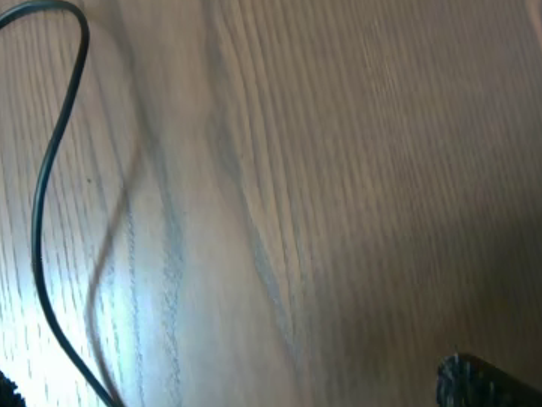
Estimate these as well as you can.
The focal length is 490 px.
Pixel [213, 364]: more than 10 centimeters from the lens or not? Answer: yes
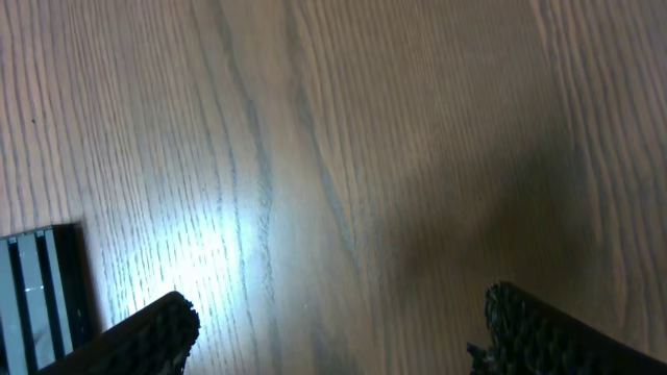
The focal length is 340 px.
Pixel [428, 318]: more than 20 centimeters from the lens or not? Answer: yes
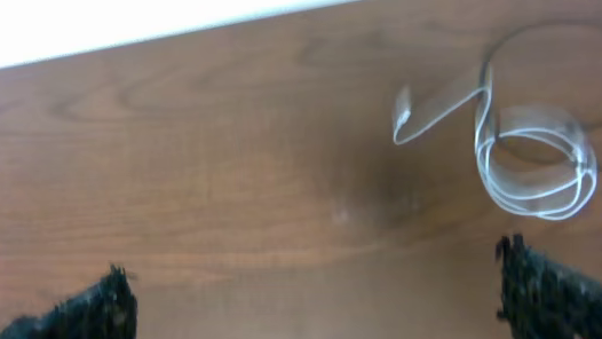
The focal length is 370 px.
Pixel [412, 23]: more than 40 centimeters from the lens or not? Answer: yes
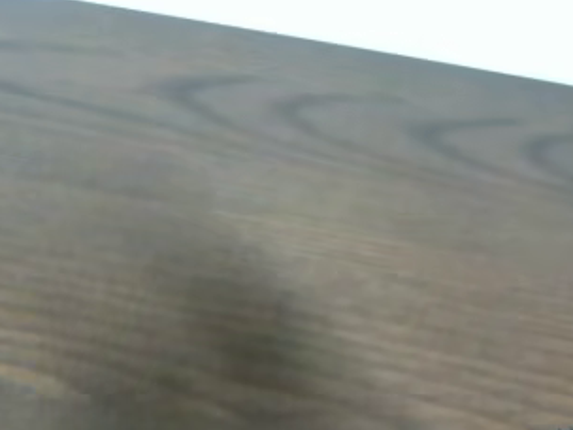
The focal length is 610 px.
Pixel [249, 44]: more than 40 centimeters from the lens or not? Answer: yes
